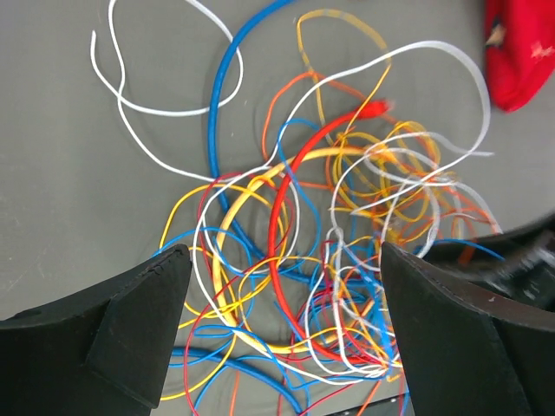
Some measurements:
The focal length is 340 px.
Which of pixel (472,99) and pixel (408,311) is the camera farther from? Answer: Pixel (472,99)
How much distance lies between pixel (472,99) and pixel (57,109), point to point? Answer: 369 millimetres
From the camera's point of view, which is nearer: pixel (532,310) or pixel (57,109)? Answer: Pixel (532,310)
Which sits in front relative to the camera, pixel (538,50) or pixel (210,161)? Answer: Pixel (210,161)
From this vantage point, how far off is pixel (140,128)? Answer: 240 millimetres
need distance pixel (538,50) to pixel (210,161) Answer: 348 millimetres
